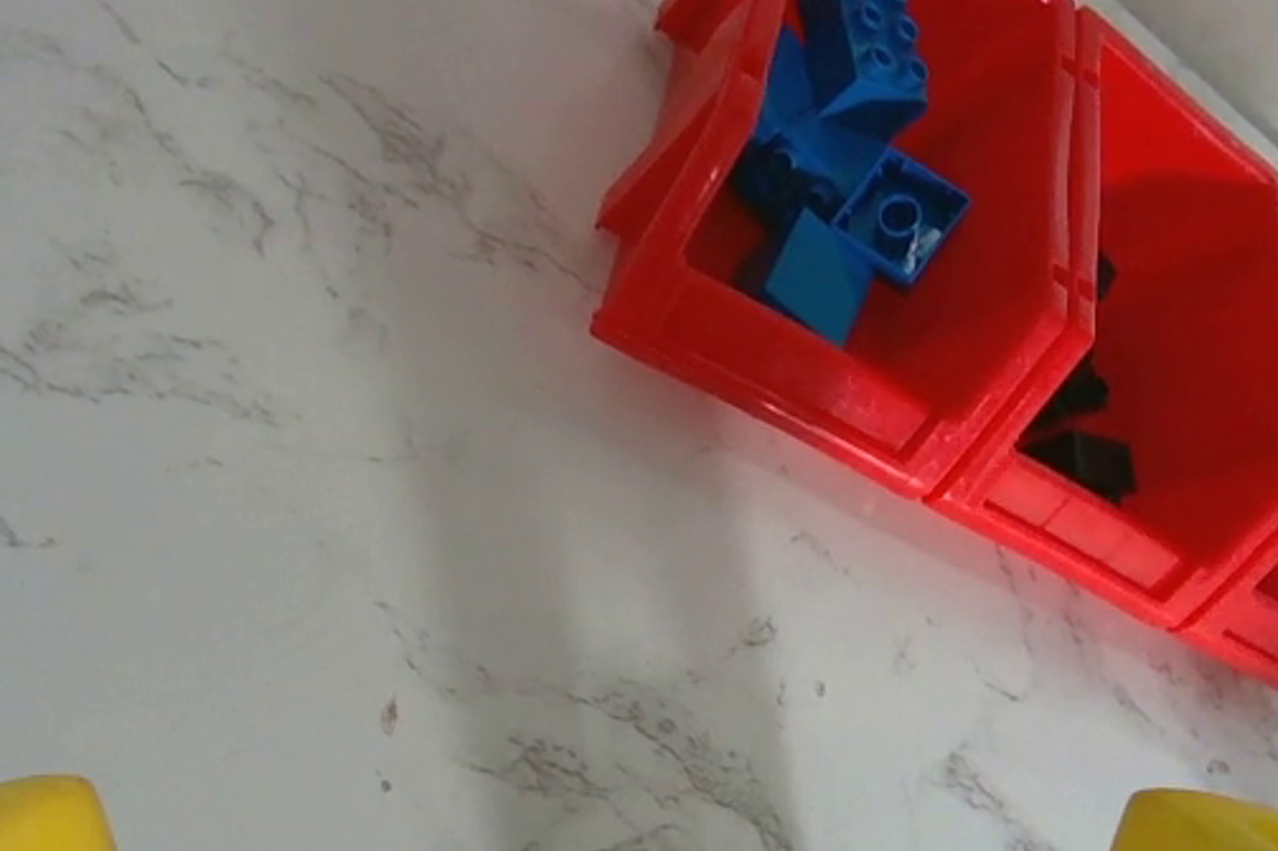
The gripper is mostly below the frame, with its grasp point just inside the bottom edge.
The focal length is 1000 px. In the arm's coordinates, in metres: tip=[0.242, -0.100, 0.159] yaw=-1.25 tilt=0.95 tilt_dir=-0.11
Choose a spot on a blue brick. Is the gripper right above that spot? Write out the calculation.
Blue brick: pixel (870, 77)
Where the gripper would land: (266, 837)
Offset right in the picture ≈ 0.144 m
Offset up in the picture ≈ 0.229 m
Picture right, in the arm's axes = (cos(yaw), sin(yaw)) = (cos(-1.25), sin(-1.25)) = (0.315, -0.949)
Picture up, in the arm's axes = (-sin(yaw), cos(yaw)) = (0.949, 0.315)
Move = offset right × picture right + offset up × picture up = 0.144 × (0.315, -0.949) + 0.229 × (0.949, 0.315) = (0.263, -0.065) m
Goal = tip + move = (0.242, -0.100) + (0.263, -0.065) = (0.505, -0.165) m
Distance to move = √(0.263² + (-0.065)²) = 0.271 m
Lined up (within 0.02 m)? 0.271 ≥ 0.02, so no
